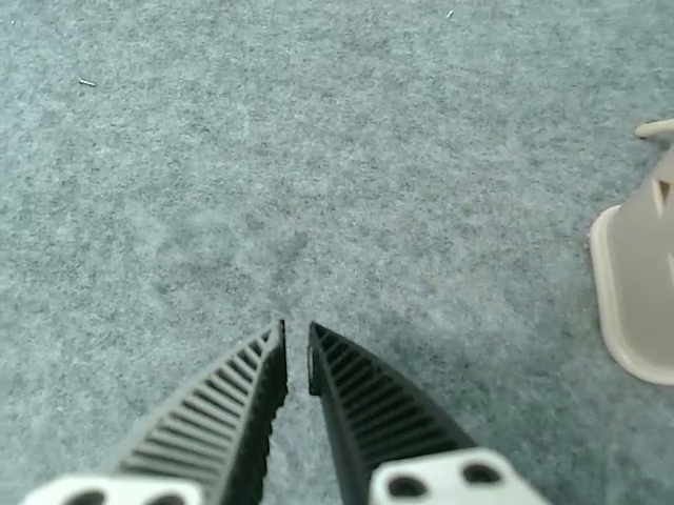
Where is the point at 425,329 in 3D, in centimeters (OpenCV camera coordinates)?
(3.4, 2.8, 16.2)

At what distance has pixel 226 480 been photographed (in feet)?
0.245

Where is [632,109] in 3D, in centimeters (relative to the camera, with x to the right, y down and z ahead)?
(12.6, -5.6, 19.7)

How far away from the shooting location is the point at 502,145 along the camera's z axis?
191mm

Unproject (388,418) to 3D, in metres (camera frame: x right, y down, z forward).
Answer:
(0.011, 0.032, 0.089)

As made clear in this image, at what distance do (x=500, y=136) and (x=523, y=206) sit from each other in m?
0.033

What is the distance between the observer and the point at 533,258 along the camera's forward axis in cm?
17.1

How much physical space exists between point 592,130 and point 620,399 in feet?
0.344

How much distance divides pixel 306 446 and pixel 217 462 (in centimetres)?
7.7

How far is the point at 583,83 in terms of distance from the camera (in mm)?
204

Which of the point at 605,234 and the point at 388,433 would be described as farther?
the point at 605,234

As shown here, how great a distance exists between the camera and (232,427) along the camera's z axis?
87 millimetres

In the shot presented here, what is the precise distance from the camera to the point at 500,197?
0.181 m

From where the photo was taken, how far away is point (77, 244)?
178 mm

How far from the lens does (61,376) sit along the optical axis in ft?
0.524

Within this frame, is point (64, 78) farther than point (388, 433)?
Yes

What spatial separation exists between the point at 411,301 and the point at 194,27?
0.536 ft

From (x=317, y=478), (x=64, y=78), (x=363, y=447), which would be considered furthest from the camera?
(x=64, y=78)

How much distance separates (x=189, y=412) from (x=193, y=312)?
81 mm

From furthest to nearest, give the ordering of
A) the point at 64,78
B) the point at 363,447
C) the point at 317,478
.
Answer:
the point at 64,78 > the point at 317,478 > the point at 363,447

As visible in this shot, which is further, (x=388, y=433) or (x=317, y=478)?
(x=317, y=478)

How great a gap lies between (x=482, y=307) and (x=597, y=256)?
44 millimetres

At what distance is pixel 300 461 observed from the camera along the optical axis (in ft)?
0.486
